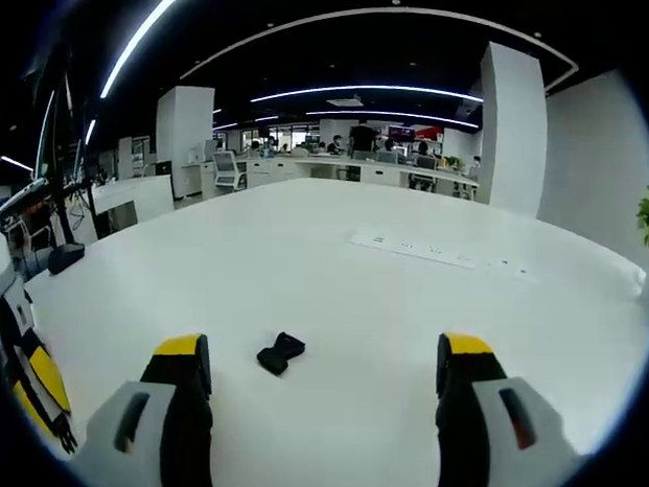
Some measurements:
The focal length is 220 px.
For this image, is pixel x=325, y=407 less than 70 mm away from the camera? no
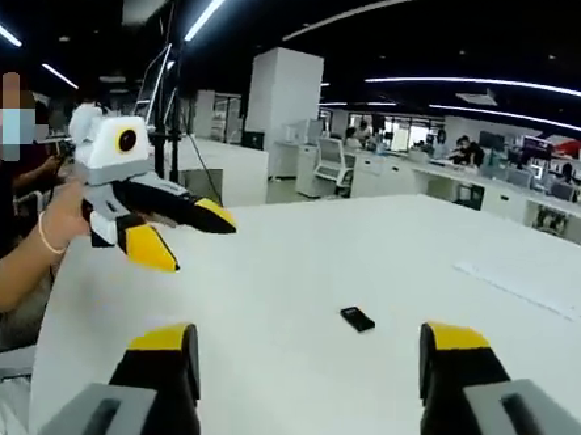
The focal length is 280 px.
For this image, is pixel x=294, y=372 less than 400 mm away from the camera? yes
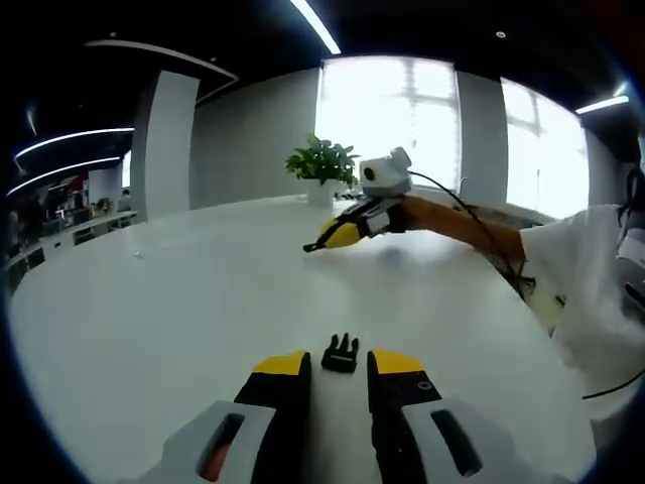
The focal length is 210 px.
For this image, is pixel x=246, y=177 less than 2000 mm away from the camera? no
